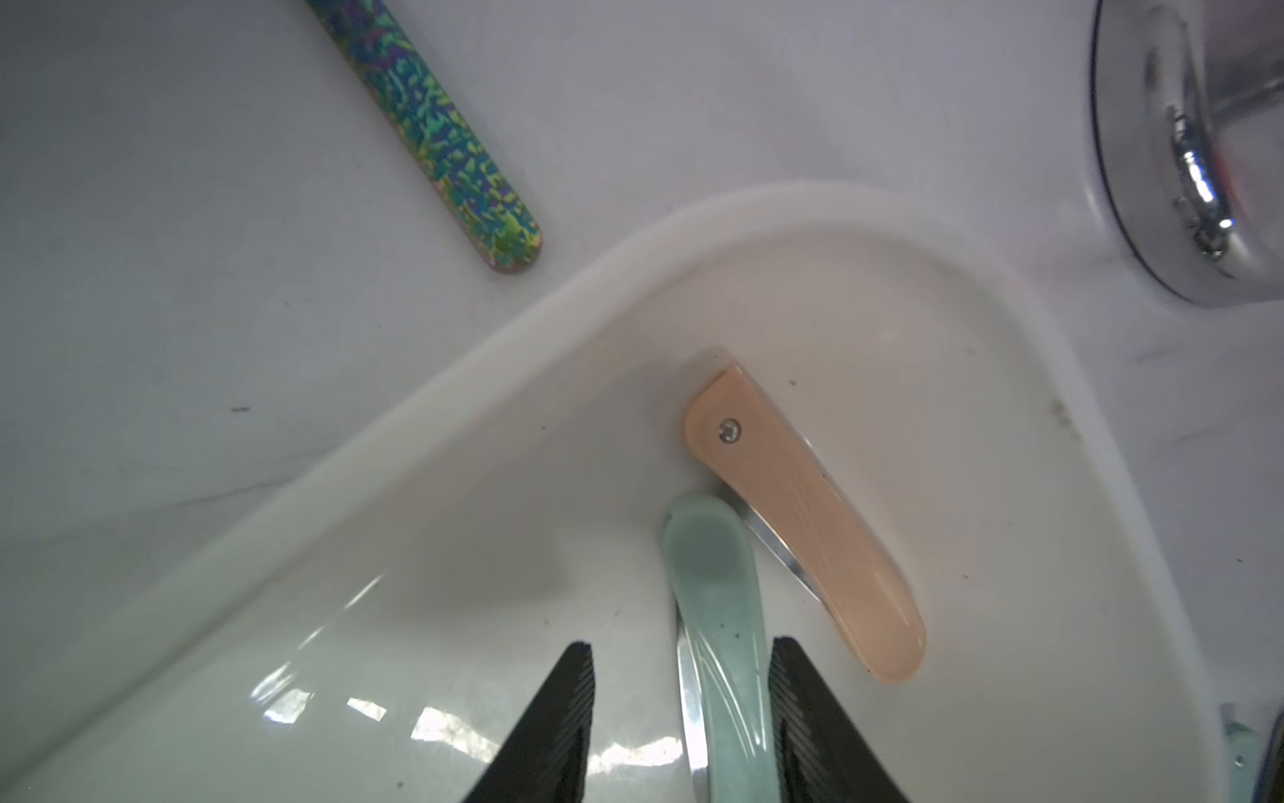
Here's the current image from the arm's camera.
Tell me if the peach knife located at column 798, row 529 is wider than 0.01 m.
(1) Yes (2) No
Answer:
(1) Yes
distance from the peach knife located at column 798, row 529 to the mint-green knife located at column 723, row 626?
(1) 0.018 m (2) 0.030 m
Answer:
(2) 0.030 m
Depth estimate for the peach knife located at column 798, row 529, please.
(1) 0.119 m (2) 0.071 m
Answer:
(1) 0.119 m
